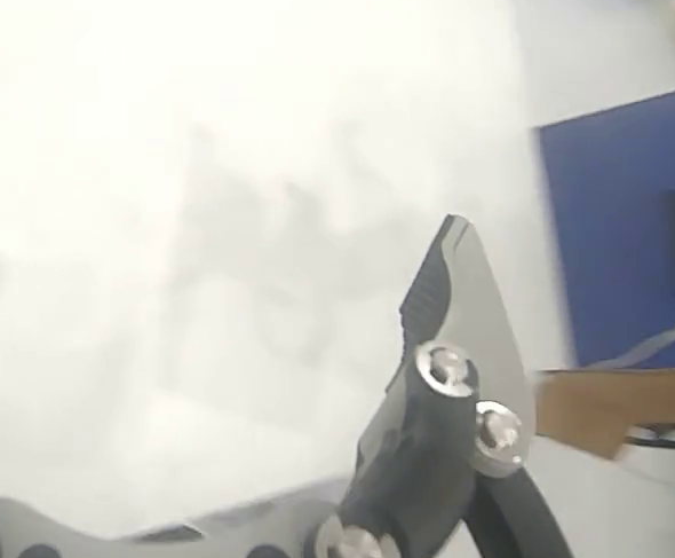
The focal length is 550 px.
Guess how far the point at [200, 450] is from the lens. Tell me briefly.
Close to 33.9 centimetres.
Looking at this photo, what's the depth of the point at [307, 155]? Tell me briefly.
Roughly 44.6 centimetres.
Calculate the distance from the point at [264, 126] to the point at [282, 443]. Answer in a sentence.
The distance is about 22.5 centimetres.
The point at [29, 116] vs the point at [600, 16]: is the first one farther from the camera?
no
Which one is less deep in the scene, the point at [8, 54] or the point at [282, 443]? Answer in a sentence.
The point at [8, 54] is nearer.
Let me know the depth of the point at [264, 126]. Answer in a sentence.
It's roughly 41.0 centimetres from the lens.
How far does the point at [307, 155] sit from the point at [200, 450]? Answer in a sentence.
It's about 23.7 centimetres.
